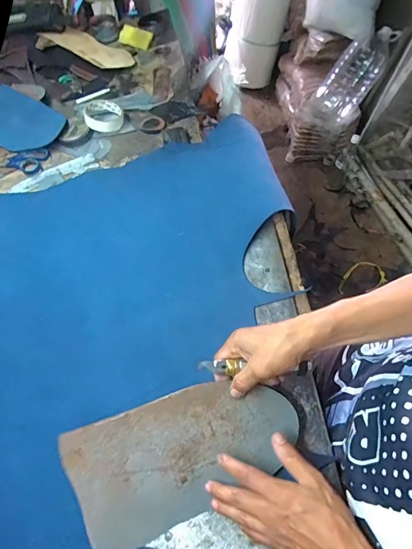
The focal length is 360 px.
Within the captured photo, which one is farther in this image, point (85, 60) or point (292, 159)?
point (292, 159)

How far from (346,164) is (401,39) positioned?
0.536 metres

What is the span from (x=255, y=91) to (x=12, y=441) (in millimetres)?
2180

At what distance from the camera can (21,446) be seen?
0.498 m

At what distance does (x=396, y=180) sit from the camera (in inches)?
65.40

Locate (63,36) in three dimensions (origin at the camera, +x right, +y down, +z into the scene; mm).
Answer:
(-374, -623, 936)

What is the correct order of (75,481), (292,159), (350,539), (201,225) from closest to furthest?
(350,539) → (75,481) → (201,225) → (292,159)

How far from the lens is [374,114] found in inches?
67.56

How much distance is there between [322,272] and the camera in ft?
5.138

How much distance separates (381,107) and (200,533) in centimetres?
188.2

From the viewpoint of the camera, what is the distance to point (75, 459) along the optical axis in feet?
1.412

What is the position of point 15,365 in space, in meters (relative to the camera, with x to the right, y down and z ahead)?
(-0.295, 0.141, 0.553)

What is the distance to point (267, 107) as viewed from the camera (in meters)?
2.078

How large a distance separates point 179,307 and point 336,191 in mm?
1488

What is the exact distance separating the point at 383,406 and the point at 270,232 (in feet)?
1.078

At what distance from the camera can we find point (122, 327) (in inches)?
22.11

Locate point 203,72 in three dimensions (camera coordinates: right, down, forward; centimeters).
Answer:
(-0.7, -63.2, 111.5)

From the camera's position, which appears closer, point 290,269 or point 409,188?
point 290,269

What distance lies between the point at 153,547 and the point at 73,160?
0.711 meters

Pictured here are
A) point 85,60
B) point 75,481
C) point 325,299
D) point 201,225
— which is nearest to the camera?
point 75,481

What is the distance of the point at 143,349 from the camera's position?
1.778 feet

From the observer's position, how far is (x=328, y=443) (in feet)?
1.496

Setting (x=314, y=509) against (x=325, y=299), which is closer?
(x=314, y=509)
